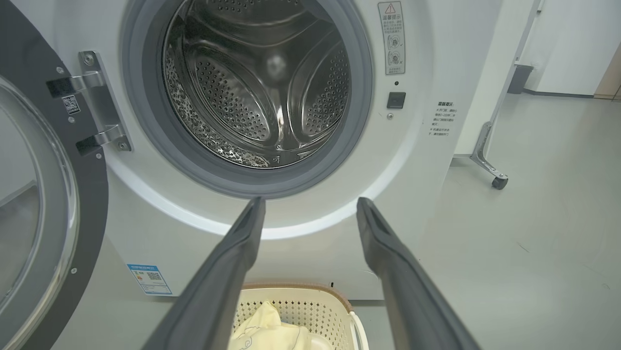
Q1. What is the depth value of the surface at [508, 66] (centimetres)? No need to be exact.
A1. about 90 centimetres

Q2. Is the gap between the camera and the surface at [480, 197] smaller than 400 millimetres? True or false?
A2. false

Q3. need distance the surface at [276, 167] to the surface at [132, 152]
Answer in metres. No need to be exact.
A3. about 0.22 metres

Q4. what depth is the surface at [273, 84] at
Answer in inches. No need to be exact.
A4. about 25 inches

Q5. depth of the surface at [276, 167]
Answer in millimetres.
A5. about 407 millimetres

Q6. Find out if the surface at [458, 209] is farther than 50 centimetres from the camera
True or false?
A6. true

